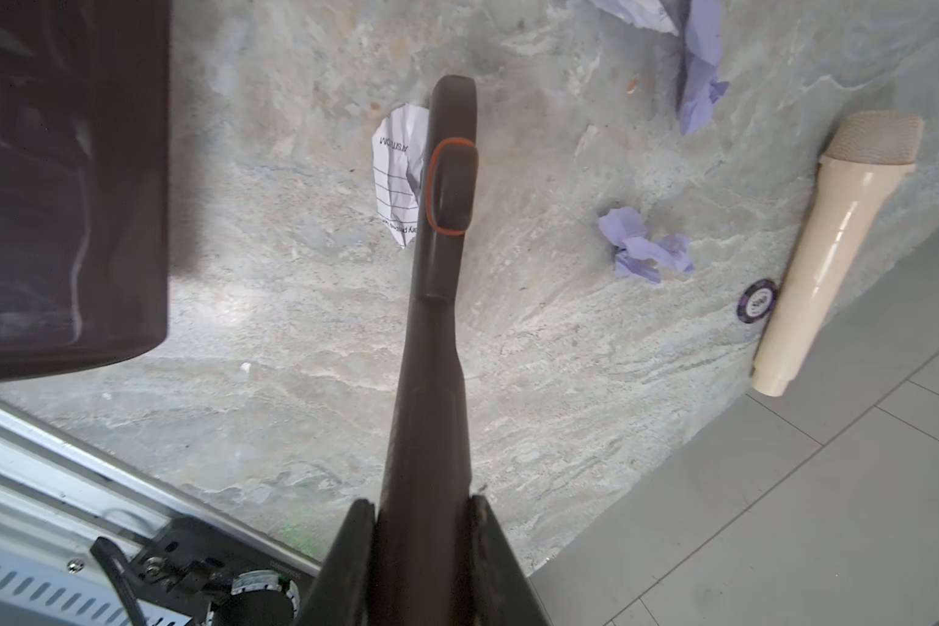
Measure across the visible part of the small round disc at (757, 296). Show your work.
Physical size ≈ 4.0 cm
Edges: (750, 323), (762, 278)
Size in the image = √((762 - 750)² + (323 - 278)²) = 47 px
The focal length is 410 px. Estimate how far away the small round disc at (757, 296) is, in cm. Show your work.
Distance = focal length × physical size / size in the image = 410 × 4.0 / 47 = 34.9 cm
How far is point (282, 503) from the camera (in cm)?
32.1
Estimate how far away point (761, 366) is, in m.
0.388
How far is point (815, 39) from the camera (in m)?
0.285
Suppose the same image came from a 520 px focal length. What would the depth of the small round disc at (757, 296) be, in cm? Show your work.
Distance = focal length × physical size / size in the image = 520 × 4.0 / 47 = 44.3 cm
